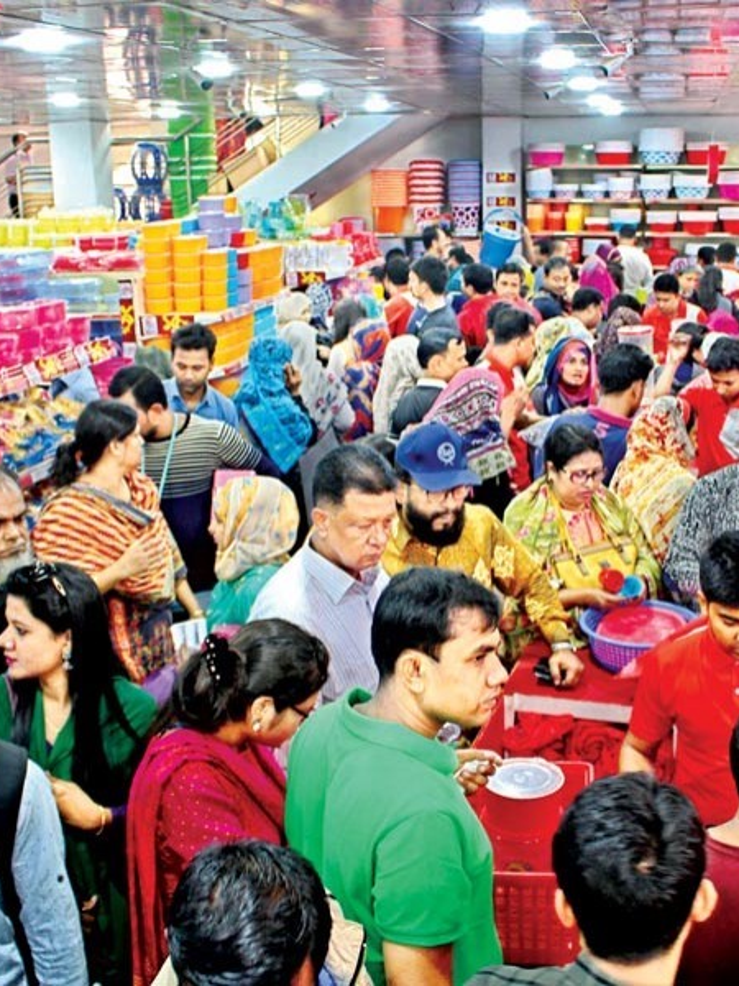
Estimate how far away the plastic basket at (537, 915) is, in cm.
263.7
